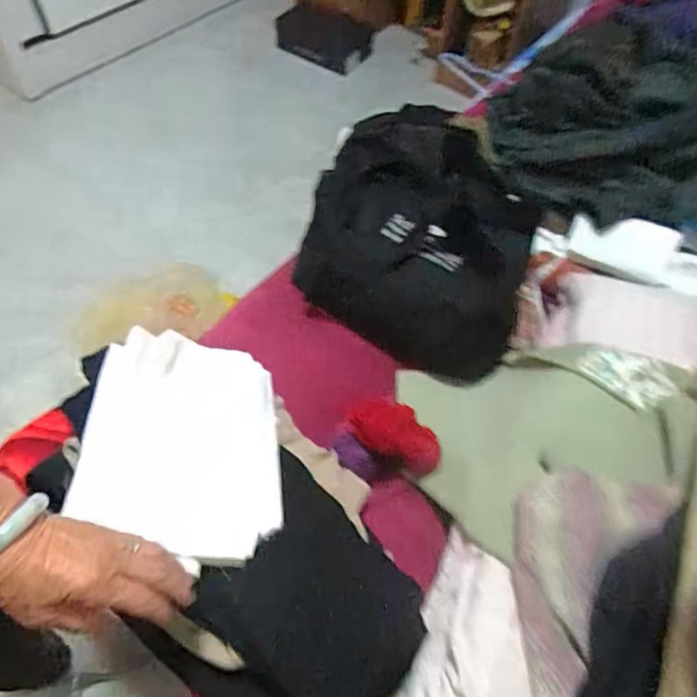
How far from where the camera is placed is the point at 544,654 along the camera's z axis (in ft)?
1.459

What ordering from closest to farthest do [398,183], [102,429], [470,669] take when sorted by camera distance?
[470,669] < [102,429] < [398,183]

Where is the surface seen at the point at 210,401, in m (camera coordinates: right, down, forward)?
(-0.158, 0.060, 0.606)

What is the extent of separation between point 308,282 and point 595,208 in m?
0.530

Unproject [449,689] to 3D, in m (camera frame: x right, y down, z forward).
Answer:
(0.084, 0.286, 0.445)

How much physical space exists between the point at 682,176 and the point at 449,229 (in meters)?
0.492

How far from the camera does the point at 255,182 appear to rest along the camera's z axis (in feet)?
5.529

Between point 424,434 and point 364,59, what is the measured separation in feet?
5.770

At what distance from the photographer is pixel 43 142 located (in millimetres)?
1790

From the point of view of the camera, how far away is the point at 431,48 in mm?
1864

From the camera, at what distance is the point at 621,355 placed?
2.087 feet

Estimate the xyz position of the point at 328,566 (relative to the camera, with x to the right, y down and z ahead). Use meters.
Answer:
(-0.021, 0.226, 0.549)

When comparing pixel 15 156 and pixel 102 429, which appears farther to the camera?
pixel 15 156

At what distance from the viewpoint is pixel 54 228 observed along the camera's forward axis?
1.675 meters

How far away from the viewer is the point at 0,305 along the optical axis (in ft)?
4.294

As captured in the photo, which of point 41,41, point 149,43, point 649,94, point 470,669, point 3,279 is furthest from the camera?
point 149,43

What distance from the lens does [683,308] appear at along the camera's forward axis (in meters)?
0.729

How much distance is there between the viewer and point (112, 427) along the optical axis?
23.18 inches

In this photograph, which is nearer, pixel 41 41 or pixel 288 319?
pixel 288 319

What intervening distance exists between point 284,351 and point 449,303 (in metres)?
0.265

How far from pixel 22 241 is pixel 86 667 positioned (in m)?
1.168

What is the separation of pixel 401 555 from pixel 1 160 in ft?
6.170

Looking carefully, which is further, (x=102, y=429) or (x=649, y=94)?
(x=649, y=94)
